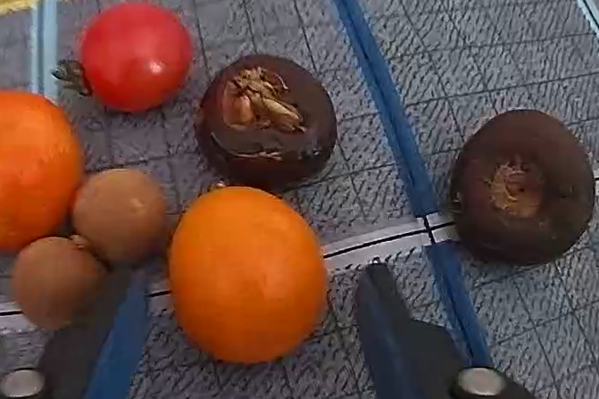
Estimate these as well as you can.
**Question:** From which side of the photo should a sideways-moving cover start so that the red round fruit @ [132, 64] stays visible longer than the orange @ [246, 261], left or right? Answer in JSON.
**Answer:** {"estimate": "right"}

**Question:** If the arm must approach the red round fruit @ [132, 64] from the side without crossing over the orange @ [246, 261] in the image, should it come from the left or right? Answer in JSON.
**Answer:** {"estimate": "left"}

